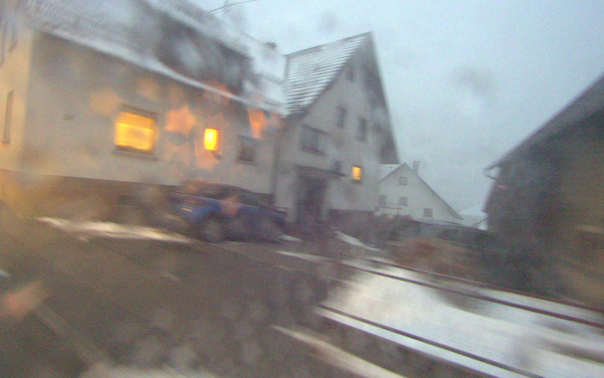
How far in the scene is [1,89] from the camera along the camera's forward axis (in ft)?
33.1

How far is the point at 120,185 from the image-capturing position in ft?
29.6

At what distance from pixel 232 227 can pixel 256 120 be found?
5539mm

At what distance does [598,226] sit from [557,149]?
374 centimetres

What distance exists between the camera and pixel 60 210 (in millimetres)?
7990

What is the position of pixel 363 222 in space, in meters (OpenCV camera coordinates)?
(3.82, 1.55, 19.89)

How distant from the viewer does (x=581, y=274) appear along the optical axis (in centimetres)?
776

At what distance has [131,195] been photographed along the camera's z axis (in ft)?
30.6

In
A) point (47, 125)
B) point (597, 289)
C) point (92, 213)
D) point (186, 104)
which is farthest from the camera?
point (186, 104)

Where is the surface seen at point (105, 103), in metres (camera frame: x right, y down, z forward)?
(-5.48, -2.49, 8.59)

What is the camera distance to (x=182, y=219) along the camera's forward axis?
315 inches

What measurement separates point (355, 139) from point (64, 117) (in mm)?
13405

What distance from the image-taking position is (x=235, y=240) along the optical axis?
31.1ft

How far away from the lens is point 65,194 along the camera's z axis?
8038 mm

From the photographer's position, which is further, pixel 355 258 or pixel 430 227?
pixel 355 258

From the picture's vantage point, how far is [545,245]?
10128 mm

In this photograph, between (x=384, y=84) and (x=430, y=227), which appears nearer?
(x=384, y=84)

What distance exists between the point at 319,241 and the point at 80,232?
27.2 ft

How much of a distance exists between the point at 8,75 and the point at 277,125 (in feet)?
29.1

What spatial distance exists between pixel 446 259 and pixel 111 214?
8766 mm

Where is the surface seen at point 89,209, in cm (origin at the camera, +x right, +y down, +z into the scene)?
(-583, 33, 848)

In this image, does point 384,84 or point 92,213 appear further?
point 92,213

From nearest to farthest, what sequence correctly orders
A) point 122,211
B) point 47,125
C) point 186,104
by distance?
point 47,125 < point 122,211 < point 186,104
